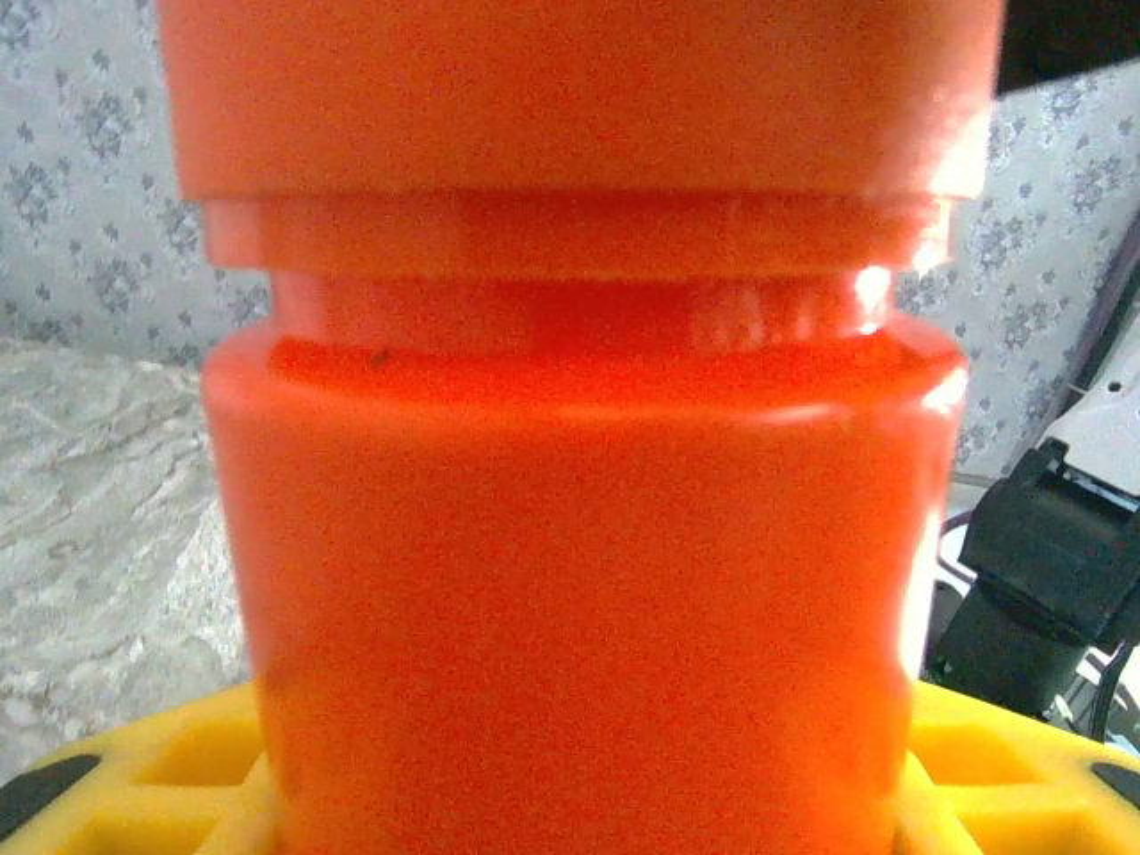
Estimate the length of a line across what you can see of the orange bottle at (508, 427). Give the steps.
Actual size ≈ 5.7 cm
Edges: (212, 427), (953, 427)
Apparent size = 953 - 212 = 741 px
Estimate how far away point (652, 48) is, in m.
0.041
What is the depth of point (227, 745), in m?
0.070
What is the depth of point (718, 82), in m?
0.042
